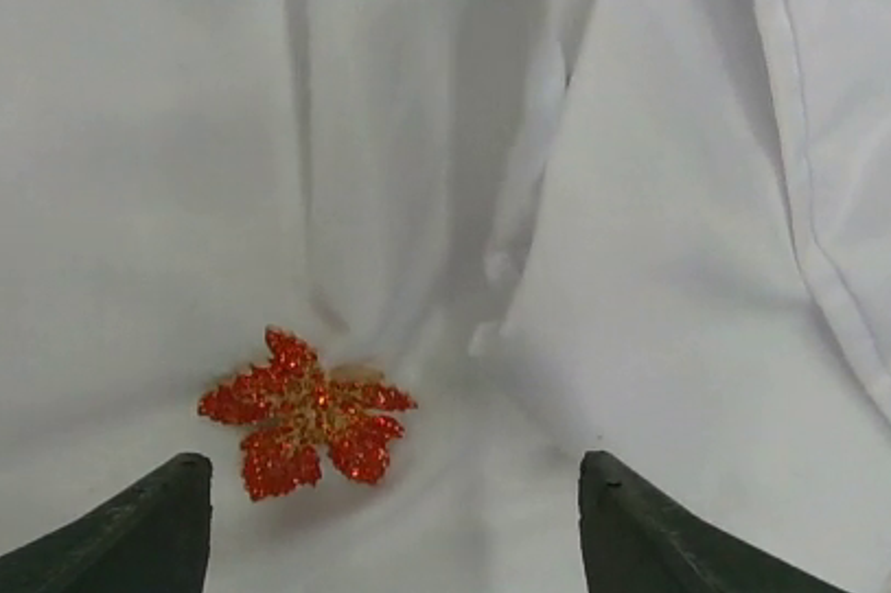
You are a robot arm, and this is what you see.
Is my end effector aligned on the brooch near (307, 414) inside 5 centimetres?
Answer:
yes
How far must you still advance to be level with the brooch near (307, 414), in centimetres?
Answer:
About 3.0 centimetres.
